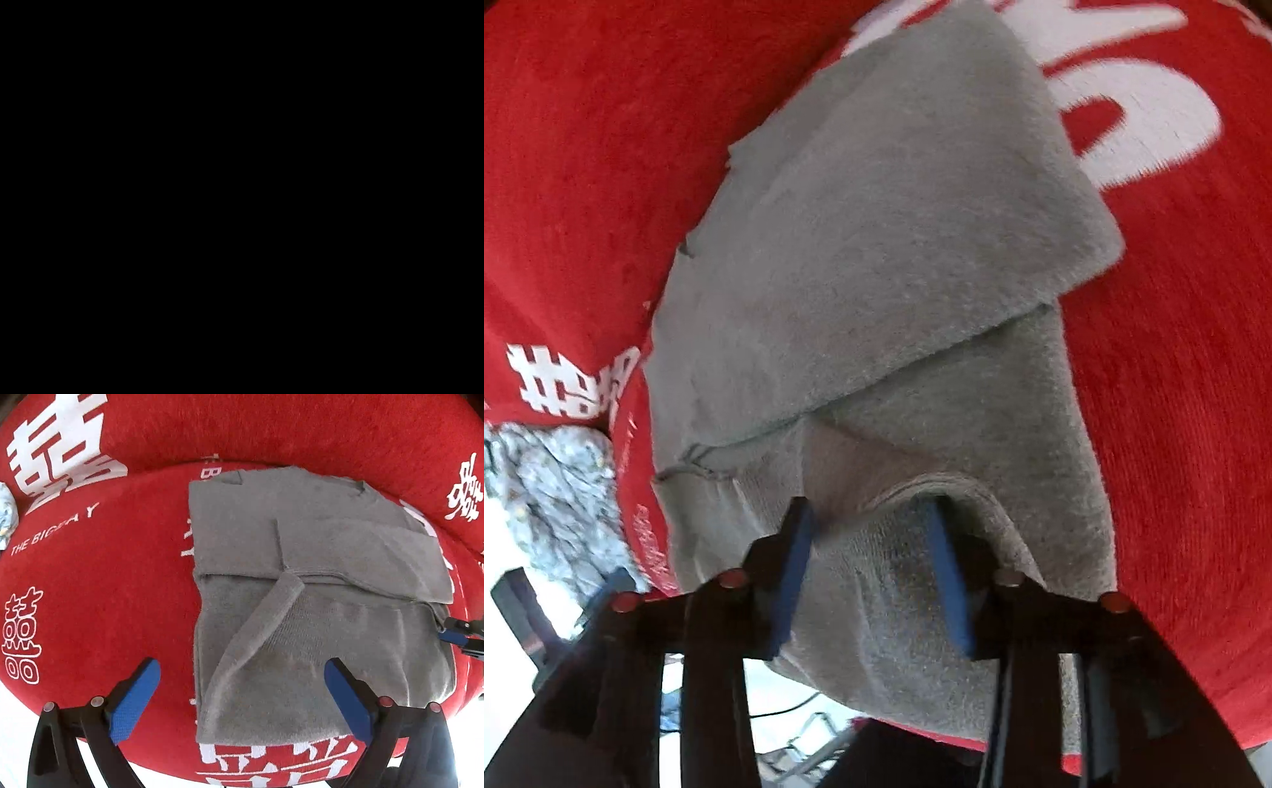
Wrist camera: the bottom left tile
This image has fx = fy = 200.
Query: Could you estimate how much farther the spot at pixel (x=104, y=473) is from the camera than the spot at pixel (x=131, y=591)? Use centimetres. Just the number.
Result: 8.1
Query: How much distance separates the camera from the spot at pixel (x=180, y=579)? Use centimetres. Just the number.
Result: 19.7
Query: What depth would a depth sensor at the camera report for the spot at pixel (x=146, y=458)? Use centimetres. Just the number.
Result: 28.8
